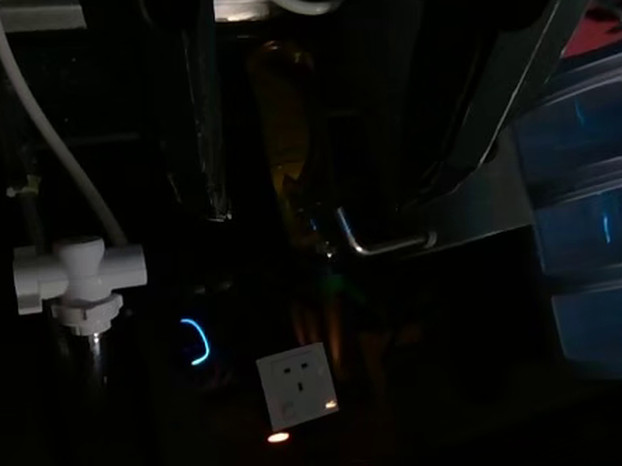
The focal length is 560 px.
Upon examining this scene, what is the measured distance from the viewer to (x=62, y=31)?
0.480 meters

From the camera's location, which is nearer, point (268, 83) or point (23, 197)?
point (23, 197)

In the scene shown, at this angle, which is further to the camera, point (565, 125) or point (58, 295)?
point (565, 125)

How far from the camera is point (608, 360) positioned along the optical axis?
0.594 metres

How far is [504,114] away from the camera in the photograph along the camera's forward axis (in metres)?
0.078

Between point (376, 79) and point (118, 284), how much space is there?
0.290 meters

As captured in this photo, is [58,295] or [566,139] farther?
[566,139]

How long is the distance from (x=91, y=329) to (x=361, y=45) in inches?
13.32

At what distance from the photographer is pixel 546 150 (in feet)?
2.070

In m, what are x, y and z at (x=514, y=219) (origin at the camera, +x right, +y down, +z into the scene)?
(0.170, -0.010, 0.486)

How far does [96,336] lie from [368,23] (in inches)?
13.77

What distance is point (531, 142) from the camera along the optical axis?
0.641 meters

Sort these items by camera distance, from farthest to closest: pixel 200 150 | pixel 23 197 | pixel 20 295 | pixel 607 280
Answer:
pixel 607 280
pixel 23 197
pixel 20 295
pixel 200 150

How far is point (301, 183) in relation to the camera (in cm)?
59.8

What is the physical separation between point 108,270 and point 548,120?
0.497m

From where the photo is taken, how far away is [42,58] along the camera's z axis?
19.46 inches

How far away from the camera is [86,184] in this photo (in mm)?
431

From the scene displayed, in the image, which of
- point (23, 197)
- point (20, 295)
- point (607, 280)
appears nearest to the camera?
point (20, 295)

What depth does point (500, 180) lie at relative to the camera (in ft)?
1.596

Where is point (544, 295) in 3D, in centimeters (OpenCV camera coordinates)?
(25.8, 7.1, 63.7)

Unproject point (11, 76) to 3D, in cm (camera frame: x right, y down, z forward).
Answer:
(-24.3, -12.7, 43.9)

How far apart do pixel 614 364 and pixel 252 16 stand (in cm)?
50.6

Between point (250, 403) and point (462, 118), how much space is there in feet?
1.788
